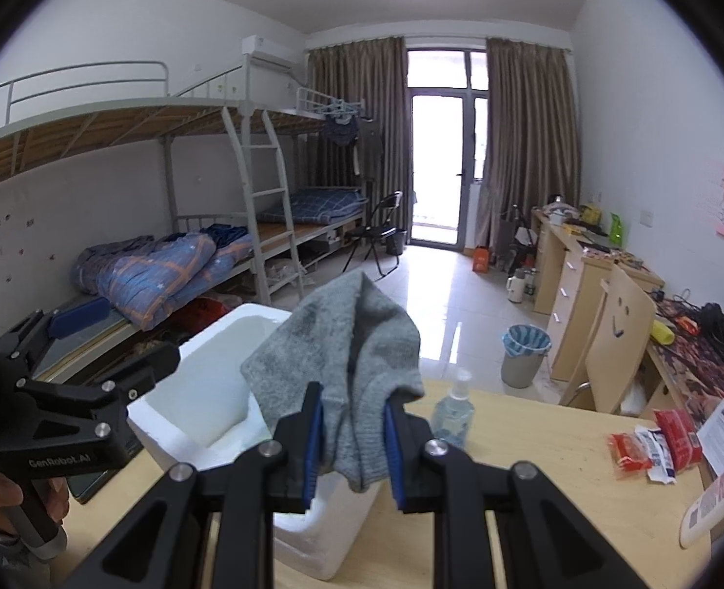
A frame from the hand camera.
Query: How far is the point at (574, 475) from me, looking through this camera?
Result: That's 0.25 m.
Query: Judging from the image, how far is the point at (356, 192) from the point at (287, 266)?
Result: Approximately 1.64 m.
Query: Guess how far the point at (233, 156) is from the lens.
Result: Its depth is about 2.66 m.
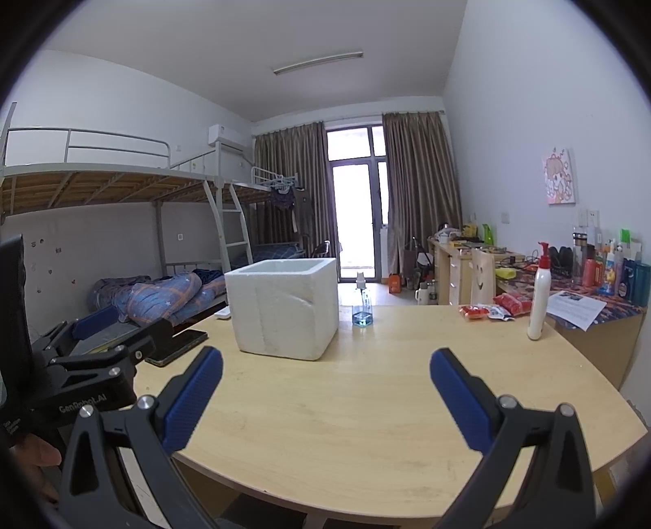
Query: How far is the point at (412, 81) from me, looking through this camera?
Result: That's 2.64 m.
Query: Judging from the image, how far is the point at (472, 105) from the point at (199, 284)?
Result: Approximately 3.21 m.
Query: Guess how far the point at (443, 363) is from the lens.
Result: Its depth is about 0.09 m.
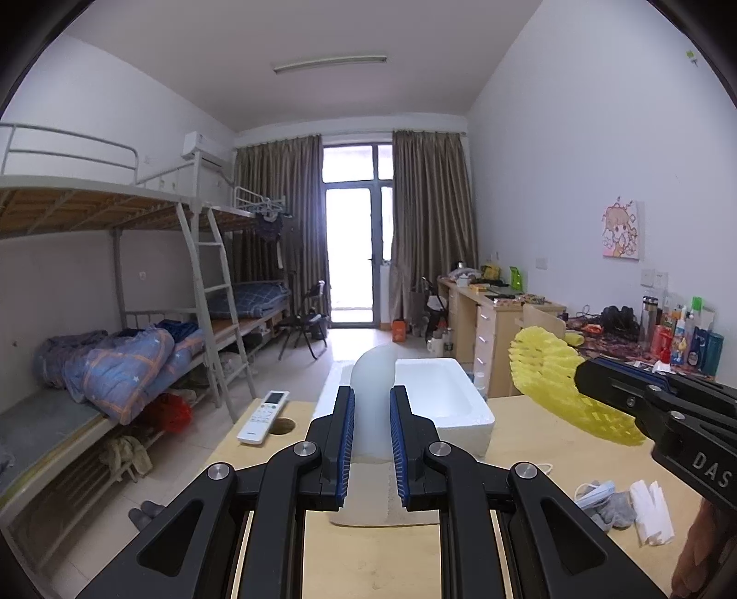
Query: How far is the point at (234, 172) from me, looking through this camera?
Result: That's 3.40 m.
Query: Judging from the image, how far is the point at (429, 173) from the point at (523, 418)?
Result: Approximately 3.56 m.
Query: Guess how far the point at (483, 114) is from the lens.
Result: Its depth is about 2.52 m.
